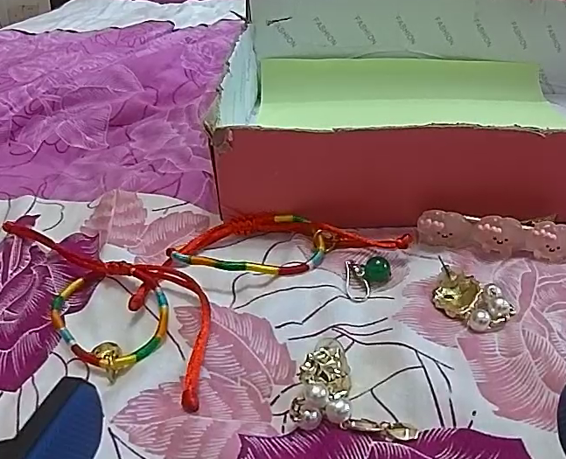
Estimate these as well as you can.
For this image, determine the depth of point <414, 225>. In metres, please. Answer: 0.218 m
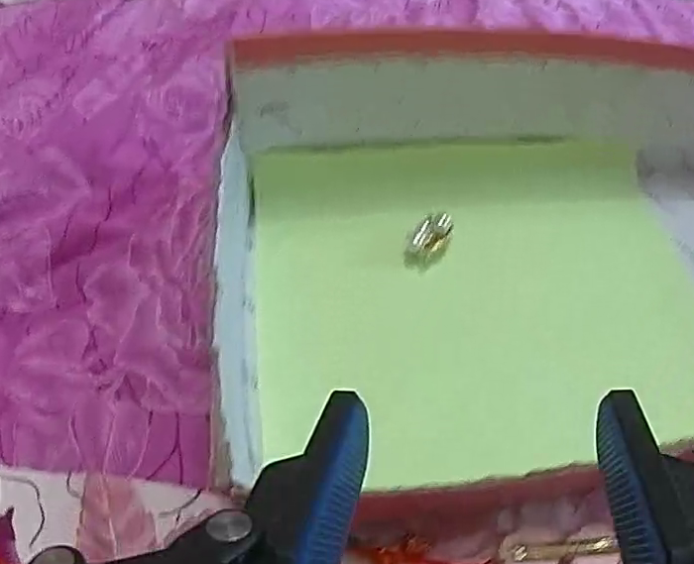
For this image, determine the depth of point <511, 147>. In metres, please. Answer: 0.274 m
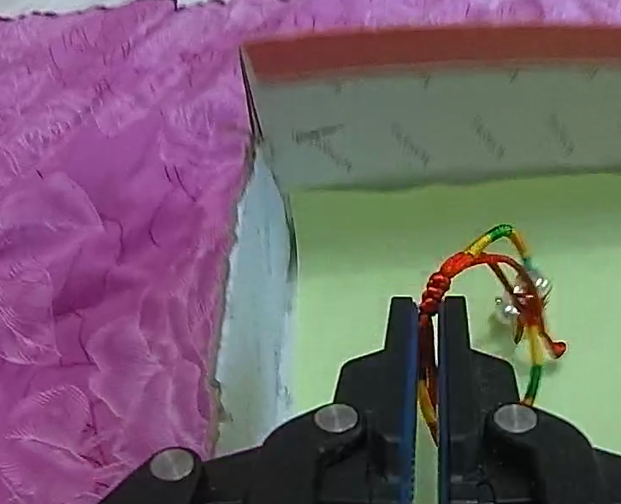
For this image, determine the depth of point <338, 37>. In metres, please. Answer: 0.132 m
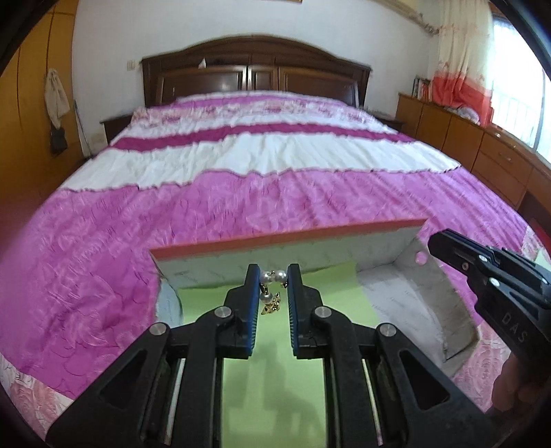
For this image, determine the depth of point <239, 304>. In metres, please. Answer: 0.085 m
